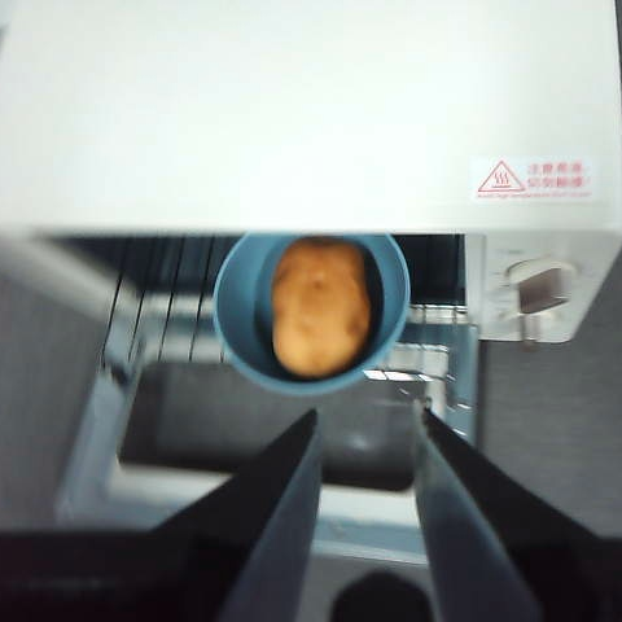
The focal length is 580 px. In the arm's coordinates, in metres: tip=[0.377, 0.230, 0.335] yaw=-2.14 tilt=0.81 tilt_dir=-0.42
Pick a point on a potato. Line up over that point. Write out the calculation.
Potato: pixel (322, 305)
Going straight down, the gripper lands at: (438, 524)
Error right in the picture ≈ -0.056 m
Error up in the picture ≈ 0.110 m
Picture right, in the arm's axes = (cos(yaw), sin(yaw)) = (cos(-2.14), sin(-2.14)) = (-0.539, -0.842)
Picture up, in the arm's axes = (-sin(yaw), cos(yaw)) = (0.842, -0.539)
Move = error right × picture right + error up × picture up = -0.056 × (-0.539, -0.842) + 0.110 × (0.842, -0.539) = (0.123, -0.012) m
Goal = tip + move = (0.377, 0.230) + (0.123, -0.012) = (0.500, 0.218) m
Distance to move = √(0.123² + (-0.012)²) = 0.124 m
Lined up to begin with (within 0.02 m)? 0.124 ≥ 0.02, so no
